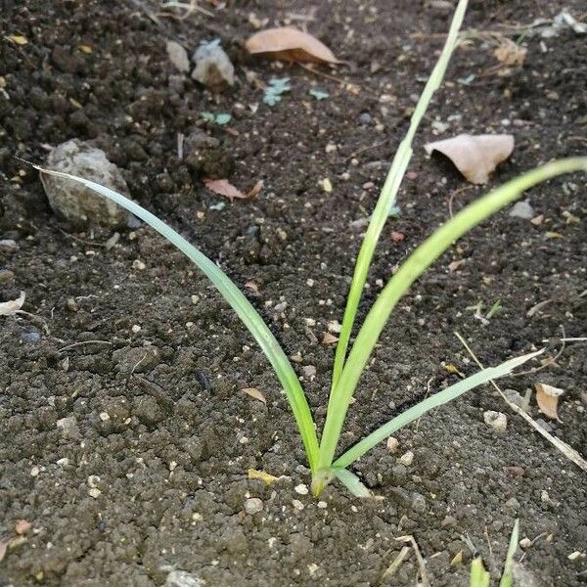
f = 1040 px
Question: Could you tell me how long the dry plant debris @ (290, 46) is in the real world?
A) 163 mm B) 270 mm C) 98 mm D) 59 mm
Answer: D

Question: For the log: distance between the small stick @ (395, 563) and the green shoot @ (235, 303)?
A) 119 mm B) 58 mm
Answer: A

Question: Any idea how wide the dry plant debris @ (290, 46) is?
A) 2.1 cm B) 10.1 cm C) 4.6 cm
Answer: A

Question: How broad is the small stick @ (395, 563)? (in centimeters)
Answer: 0.3 cm

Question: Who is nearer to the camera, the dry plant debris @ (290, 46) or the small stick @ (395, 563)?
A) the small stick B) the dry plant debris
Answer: A

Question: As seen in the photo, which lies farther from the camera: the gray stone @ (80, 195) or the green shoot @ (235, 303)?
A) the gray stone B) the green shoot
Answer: A

